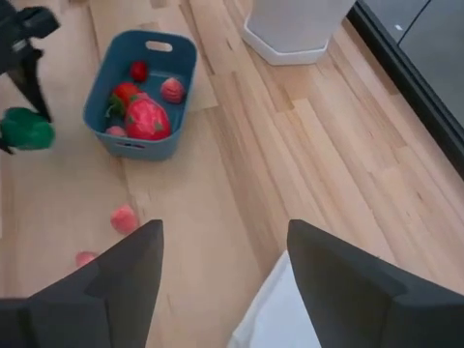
In a selfie-style mirrored version of this photo, is the red strawberry at (127,90) on the right side?
[1] yes [2] no

1

Would the red strawberry at (127,90) get closer to the centre if the camera's view shifted left?
[1] no [2] yes

2

